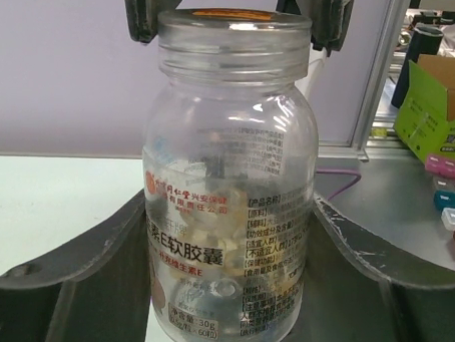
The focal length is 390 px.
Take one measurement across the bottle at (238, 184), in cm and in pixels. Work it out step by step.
Real size ≈ 5.0 cm
Edges: (146, 176), (311, 191)
Size in the image = √((311 - 146)² + (191 - 176)²) = 166 px
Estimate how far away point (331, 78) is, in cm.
80.9
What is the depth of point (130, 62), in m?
0.751
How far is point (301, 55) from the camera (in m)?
0.107
